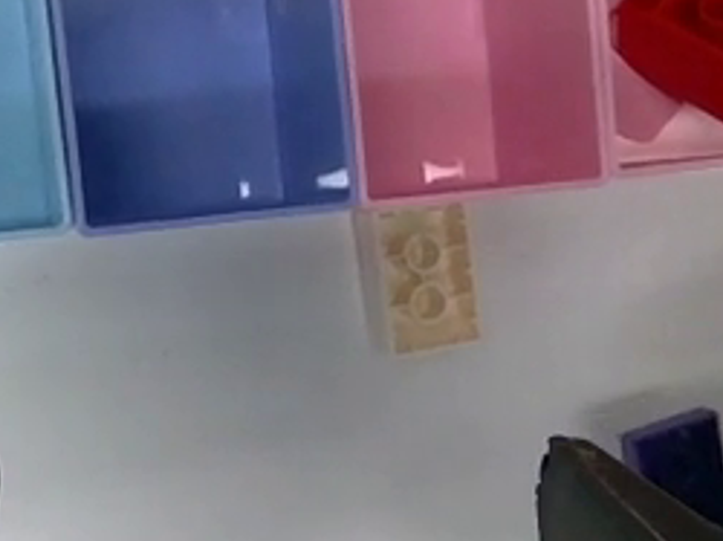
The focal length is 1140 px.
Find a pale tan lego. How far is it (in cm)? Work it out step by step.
Pixel: (417, 250)
Opposite edges: (409, 209), (428, 347)
Apparent size = √((428 - 409)² + (347 - 209)²) = 139 px
Physical size ≈ 4.5 cm
Depth = focal length · physical size / apparent size = 1140 · 4.5 / 139 = 36.9 cm
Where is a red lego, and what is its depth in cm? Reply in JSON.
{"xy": [712, 30], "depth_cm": 35.5}
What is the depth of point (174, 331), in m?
0.365
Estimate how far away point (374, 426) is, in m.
0.385
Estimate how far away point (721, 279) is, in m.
0.413
